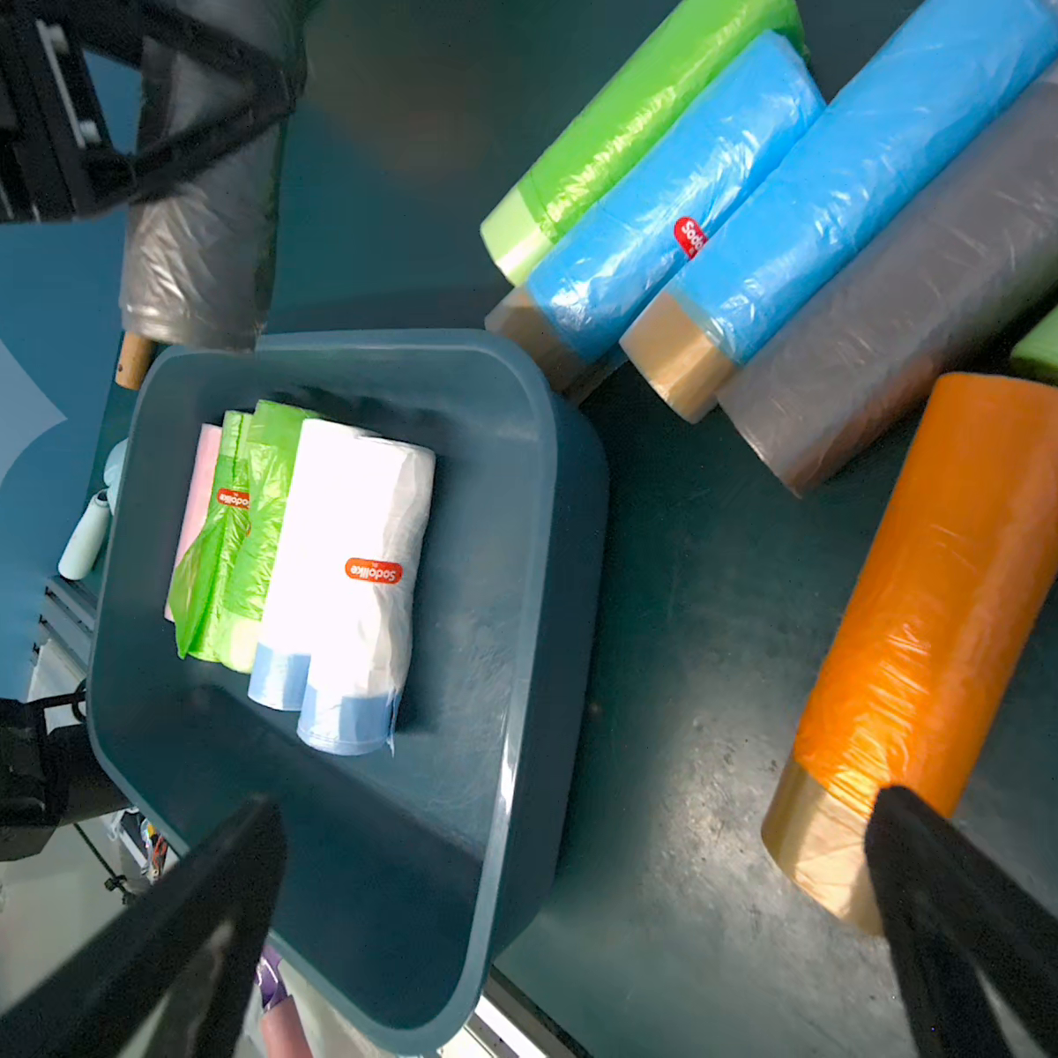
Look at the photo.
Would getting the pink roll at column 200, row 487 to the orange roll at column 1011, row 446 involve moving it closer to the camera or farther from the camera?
Closer
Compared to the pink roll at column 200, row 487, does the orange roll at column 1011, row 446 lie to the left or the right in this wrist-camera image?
Right
